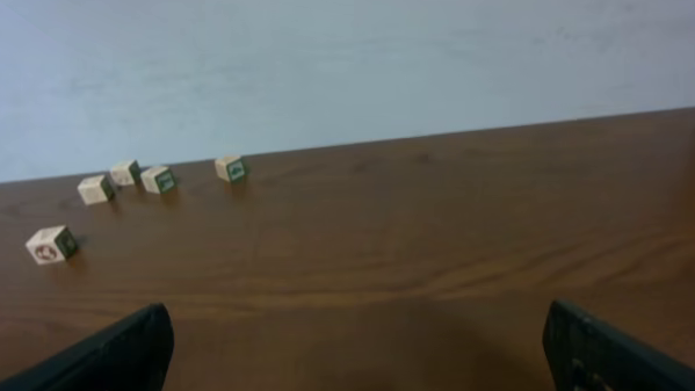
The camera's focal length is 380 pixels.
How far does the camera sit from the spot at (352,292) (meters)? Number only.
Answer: 0.335
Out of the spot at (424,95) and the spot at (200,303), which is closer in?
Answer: spot at (200,303)
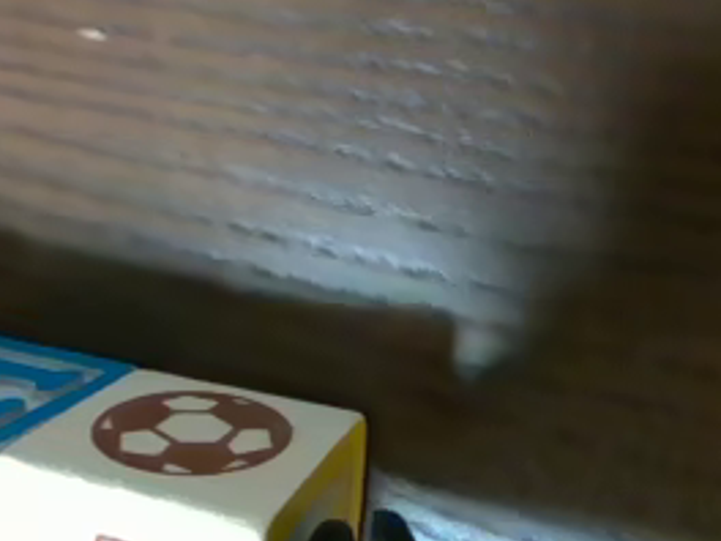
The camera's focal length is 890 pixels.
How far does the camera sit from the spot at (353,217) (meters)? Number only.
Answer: 0.105
